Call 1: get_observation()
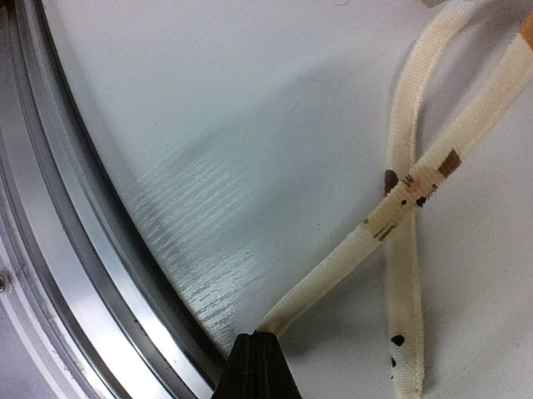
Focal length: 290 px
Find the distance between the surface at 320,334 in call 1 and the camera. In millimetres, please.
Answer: about 96 mm
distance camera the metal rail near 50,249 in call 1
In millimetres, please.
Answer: about 102 mm
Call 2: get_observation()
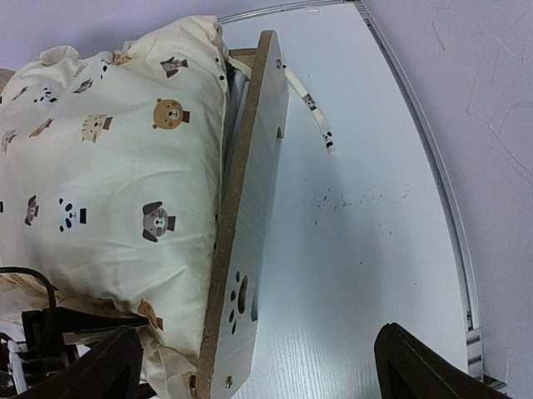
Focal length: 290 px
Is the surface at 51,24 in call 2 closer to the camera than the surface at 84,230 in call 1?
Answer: nope
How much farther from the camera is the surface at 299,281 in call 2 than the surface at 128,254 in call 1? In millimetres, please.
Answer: 228 mm
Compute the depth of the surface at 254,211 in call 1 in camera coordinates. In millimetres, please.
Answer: about 100 mm
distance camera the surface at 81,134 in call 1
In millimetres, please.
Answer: about 109 mm
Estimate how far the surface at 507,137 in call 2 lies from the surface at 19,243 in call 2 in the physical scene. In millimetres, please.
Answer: about 503 mm
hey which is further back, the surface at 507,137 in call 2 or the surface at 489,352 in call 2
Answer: the surface at 489,352 in call 2
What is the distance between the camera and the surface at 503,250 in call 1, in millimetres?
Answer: about 89 mm
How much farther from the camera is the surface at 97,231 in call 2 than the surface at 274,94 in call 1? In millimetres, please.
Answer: 103 mm
